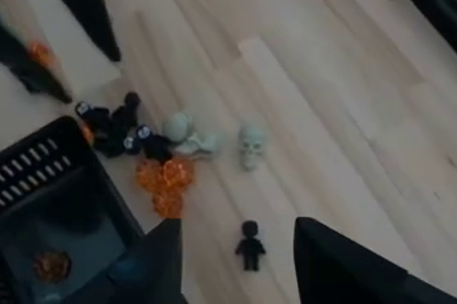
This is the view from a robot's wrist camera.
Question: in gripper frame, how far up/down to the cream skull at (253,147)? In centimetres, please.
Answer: down: 5

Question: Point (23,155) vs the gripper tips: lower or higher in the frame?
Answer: Higher.

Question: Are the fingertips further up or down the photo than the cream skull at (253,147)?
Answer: Down.

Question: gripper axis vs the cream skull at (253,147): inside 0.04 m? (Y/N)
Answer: N.

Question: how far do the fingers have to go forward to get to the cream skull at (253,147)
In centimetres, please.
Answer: 21

